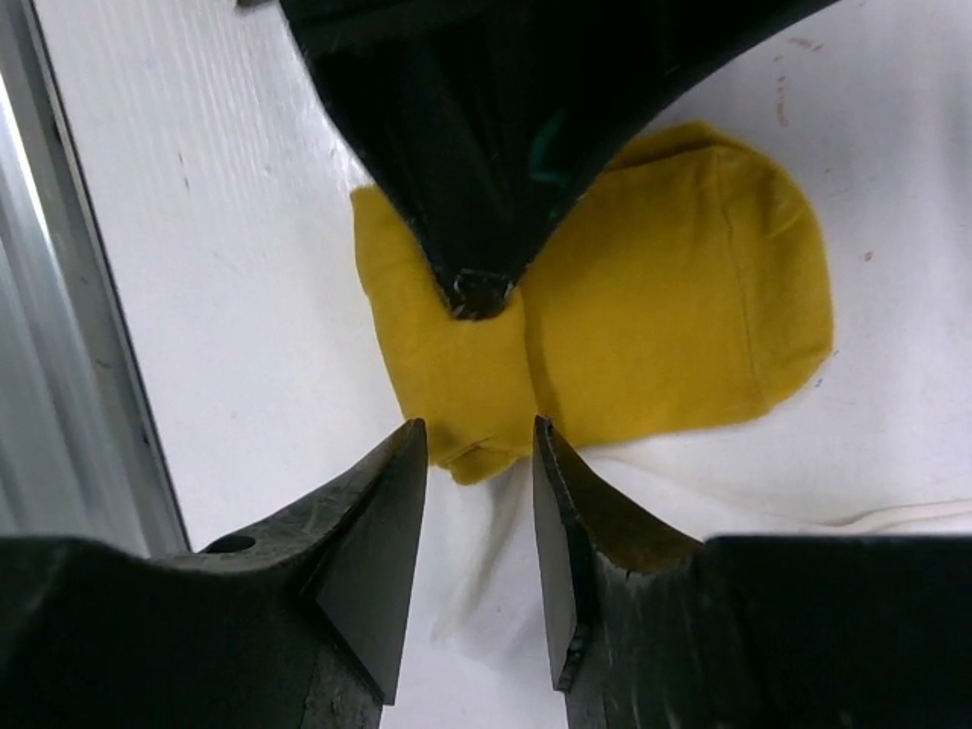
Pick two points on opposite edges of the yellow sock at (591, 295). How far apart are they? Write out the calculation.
Actual size: about 12.9 cm
Opposite edges: (379, 344), (823, 243)
Size in pixels = sqrt((823 - 379)^2 + (344 - 243)^2) = 455 px
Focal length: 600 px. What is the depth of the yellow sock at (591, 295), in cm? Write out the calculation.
Depth = focal length * actual size / size in pixels = 600 * 12.9 / 455 = 17.0 cm
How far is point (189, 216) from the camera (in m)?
0.19
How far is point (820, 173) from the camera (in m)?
0.17
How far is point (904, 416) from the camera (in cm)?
18.2
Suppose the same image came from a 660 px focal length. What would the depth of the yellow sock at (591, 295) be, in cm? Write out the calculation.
Depth = focal length * actual size / size in pixels = 660 * 12.9 / 455 = 18.7 cm
